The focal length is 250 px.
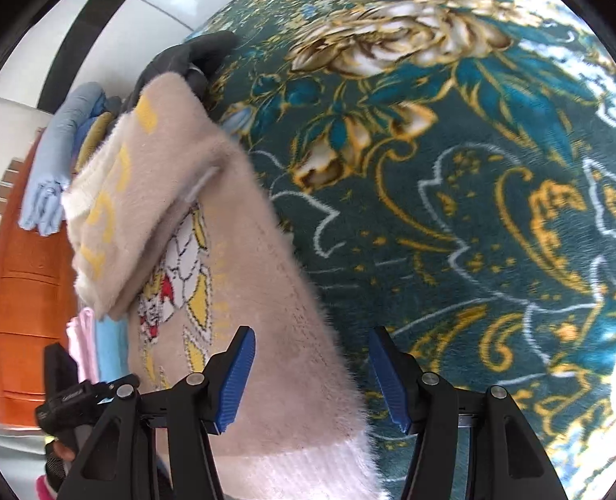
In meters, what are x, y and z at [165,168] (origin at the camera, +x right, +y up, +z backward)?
(-0.128, 0.076, -0.188)

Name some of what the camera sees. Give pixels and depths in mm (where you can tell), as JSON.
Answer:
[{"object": "blanket", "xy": [471, 216], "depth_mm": 104}, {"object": "dark grey garment", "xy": [189, 60]}, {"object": "orange wooden cabinet", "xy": [25, 313]}, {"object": "white ribbed hem", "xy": [311, 470], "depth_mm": 101}]

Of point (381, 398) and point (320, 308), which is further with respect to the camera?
point (320, 308)

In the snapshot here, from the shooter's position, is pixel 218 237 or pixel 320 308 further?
pixel 218 237

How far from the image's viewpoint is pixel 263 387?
0.128m

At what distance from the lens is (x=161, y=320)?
220 millimetres

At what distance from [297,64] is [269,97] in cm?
5.2

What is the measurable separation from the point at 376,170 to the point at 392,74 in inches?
3.72

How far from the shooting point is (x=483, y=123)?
0.107 metres

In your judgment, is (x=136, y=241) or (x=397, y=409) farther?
(x=136, y=241)

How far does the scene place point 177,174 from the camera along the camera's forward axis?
0.619 ft

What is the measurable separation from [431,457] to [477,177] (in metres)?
0.128

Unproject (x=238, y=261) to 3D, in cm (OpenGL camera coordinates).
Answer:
(-4.7, -0.8, -16.2)

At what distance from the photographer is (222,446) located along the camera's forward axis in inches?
5.71

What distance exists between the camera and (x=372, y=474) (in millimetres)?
88

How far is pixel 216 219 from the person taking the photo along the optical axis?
0.634 feet

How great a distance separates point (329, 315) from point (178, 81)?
268 mm

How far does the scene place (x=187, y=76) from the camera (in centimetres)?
27.6
